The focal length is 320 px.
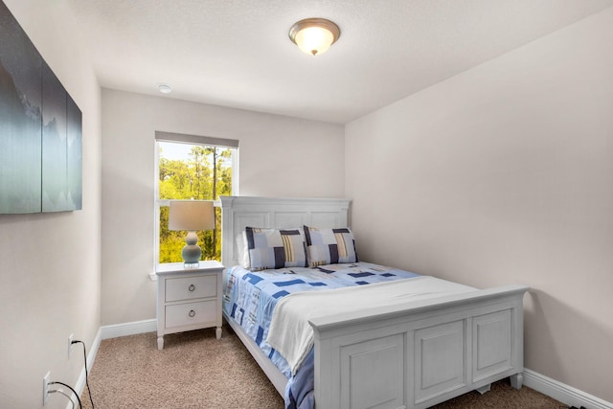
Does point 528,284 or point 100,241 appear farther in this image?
point 100,241

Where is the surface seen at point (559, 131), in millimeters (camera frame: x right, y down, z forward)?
(1671, -480, 2107)

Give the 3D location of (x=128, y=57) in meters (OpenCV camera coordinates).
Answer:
(-1.38, -1.14, 2.48)

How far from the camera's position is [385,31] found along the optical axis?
83.4 inches

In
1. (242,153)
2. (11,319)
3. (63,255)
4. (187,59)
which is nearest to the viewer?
(11,319)

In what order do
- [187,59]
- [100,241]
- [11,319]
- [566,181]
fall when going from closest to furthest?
[11,319] < [566,181] < [187,59] < [100,241]

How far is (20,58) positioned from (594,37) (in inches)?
114

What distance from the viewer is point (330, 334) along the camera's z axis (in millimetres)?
1501

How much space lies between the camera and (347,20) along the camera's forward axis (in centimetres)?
200

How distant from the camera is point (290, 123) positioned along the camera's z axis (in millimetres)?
3977

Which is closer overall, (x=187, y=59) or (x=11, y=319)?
(x=11, y=319)

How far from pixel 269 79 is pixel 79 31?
4.59 ft

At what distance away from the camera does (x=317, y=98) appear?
335 cm

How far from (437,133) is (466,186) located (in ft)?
1.96

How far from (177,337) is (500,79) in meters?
3.57

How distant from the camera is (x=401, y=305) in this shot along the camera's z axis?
1.75 m

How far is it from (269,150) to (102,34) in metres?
1.97

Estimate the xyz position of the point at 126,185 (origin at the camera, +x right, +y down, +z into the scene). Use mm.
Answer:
(-1777, -190, 3162)

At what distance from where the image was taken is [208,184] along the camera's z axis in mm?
3570

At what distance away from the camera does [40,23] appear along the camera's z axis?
1418mm

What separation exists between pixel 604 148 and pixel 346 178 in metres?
2.71

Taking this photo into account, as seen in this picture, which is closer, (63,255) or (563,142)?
(63,255)

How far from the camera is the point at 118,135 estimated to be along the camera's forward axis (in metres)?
3.13
